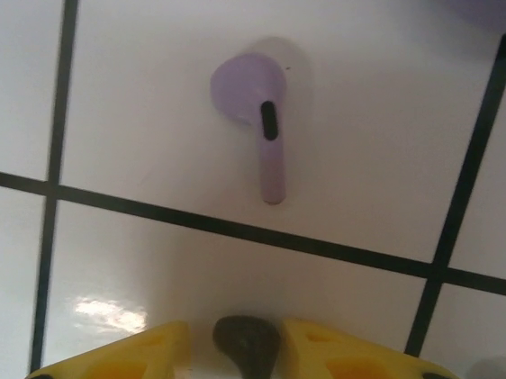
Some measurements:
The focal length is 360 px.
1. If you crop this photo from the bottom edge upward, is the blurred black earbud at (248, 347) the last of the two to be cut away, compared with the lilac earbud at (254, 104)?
no
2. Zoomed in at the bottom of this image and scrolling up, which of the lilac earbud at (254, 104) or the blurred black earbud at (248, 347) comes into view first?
the blurred black earbud
